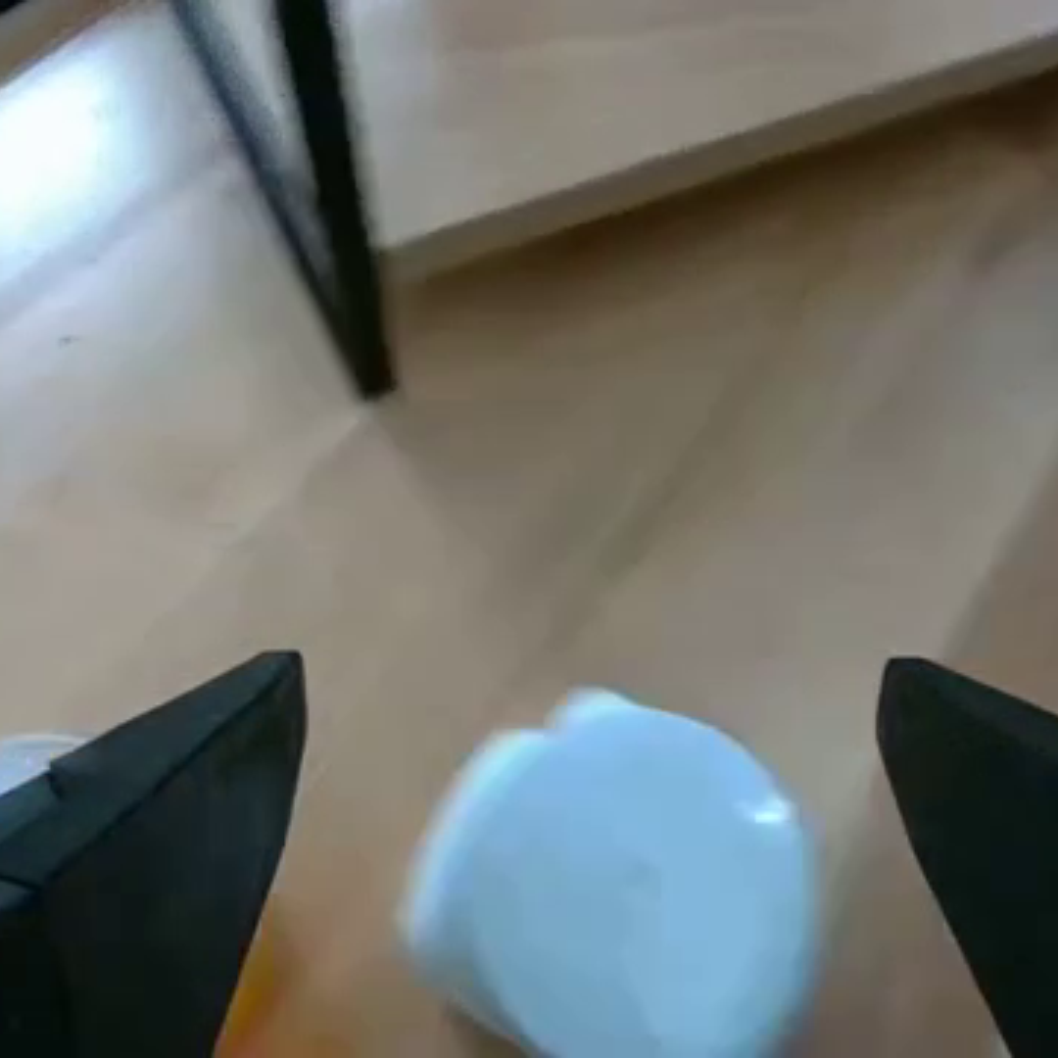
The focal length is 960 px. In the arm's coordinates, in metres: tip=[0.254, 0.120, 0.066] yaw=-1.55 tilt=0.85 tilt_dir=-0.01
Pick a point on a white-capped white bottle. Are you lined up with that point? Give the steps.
White-capped white bottle: at (609, 865)
Where the gripper would land if lowered vertically: (610, 715)
Error right in the image ≈ 0.000 m
Error up in the image ≈ -0.017 m
Image right, in the arm's axes = (cos(yaw), sin(yaw)) = (cos(-1.55), sin(-1.55)) = (0.021, -1.000)
Image up, in the arm's axes = (-sin(yaw), cos(yaw)) = (1.000, 0.021)
Move = error right × image right + error up × image up = 0.000 × (0.021, -1.000) + (-0.017) × (1.000, 0.021) = (-0.017, 0.000) m
Target = tip + move = (0.254, 0.120) + (-0.017, 0.000) = (0.237, 0.120) m
Length of the move = √((-0.017)² + 0.000²) = 0.017 m
Lined up (within 0.02 m)? 0.017 < 0.02, so yes
